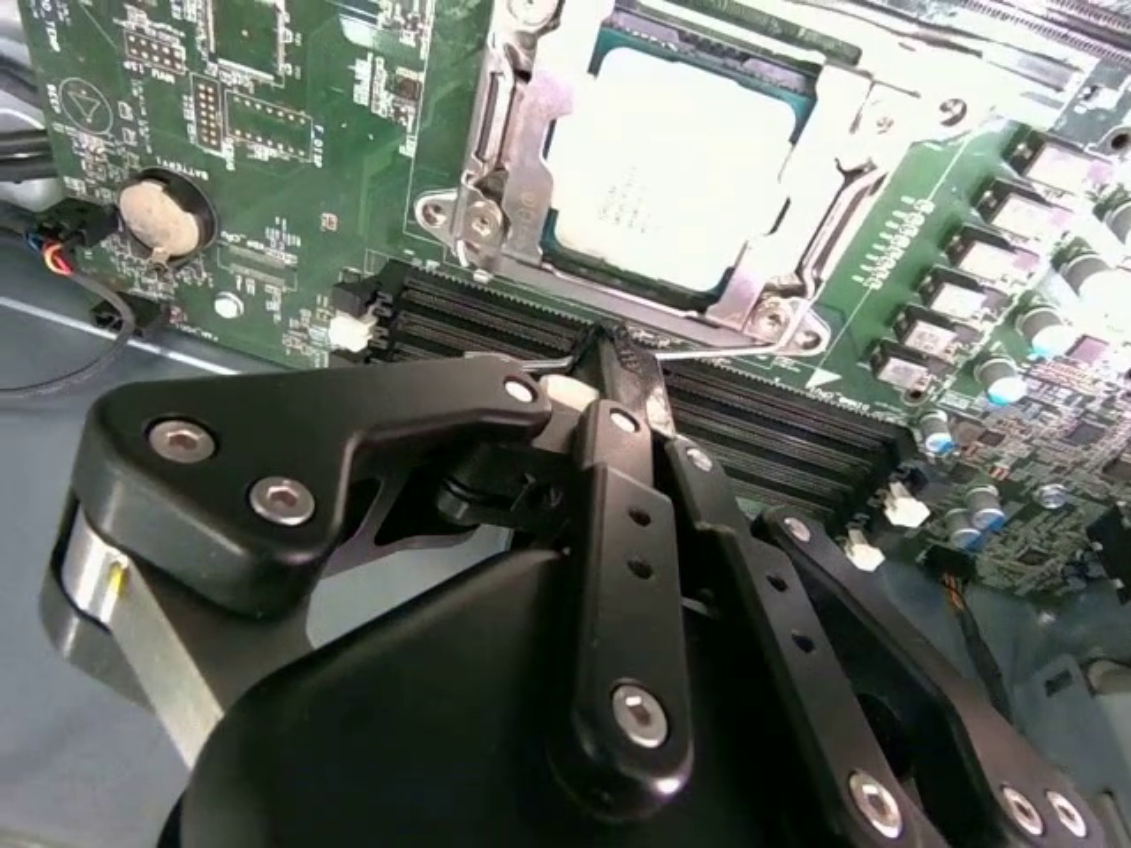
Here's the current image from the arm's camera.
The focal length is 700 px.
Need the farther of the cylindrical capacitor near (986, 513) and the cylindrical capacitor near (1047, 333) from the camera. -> The cylindrical capacitor near (986, 513).
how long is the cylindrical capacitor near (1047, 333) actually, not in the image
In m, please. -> 0.012 meters.
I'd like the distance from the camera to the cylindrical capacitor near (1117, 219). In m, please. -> 0.139 meters.
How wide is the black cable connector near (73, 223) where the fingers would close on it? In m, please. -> 0.018 meters.
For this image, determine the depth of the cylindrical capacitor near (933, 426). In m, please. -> 0.175 meters.
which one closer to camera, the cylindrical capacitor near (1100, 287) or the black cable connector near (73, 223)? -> The cylindrical capacitor.
